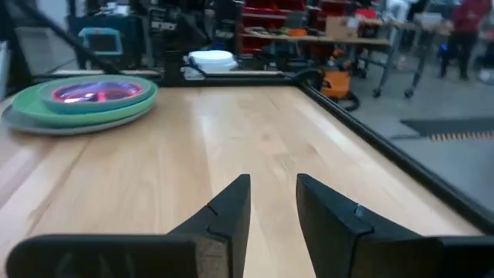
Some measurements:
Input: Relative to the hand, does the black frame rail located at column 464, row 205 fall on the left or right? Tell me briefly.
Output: Looks like right.
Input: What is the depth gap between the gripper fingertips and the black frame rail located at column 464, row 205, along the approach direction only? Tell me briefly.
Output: About 16.9 centimeters.
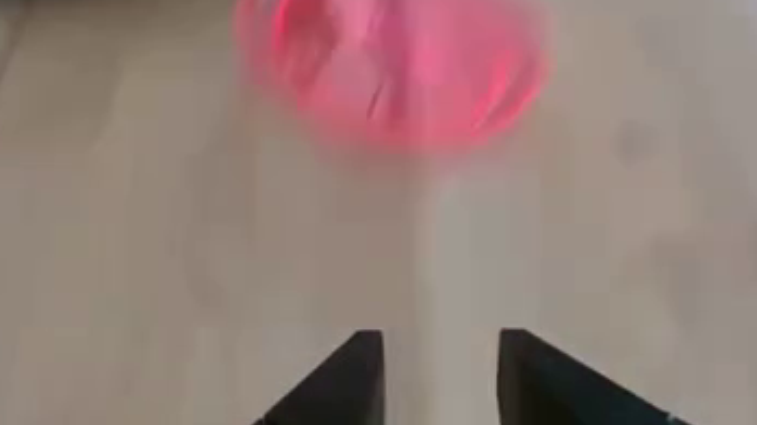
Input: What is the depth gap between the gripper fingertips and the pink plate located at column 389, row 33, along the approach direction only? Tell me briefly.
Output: About 28.6 centimeters.
